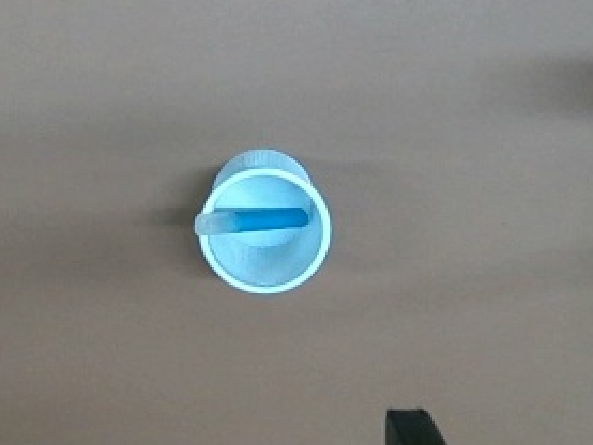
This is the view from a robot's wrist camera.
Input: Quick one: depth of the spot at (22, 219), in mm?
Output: Maybe 661 mm.
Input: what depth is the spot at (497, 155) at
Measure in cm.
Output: It's roughly 67.6 cm from the lens.
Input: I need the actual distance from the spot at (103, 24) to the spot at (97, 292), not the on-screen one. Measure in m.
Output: Around 0.220 m.
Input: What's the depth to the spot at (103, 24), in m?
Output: Depth: 0.624 m.
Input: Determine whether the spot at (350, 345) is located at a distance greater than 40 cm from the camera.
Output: yes
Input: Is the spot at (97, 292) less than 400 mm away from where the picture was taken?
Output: no
